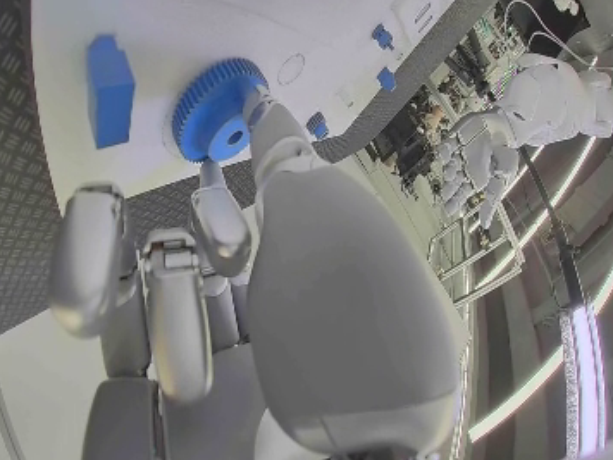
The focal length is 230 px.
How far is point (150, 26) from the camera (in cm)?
6.9
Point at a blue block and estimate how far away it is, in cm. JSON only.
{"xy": [107, 88], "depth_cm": 5.4}
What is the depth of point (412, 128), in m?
1.624
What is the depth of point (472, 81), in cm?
60.2
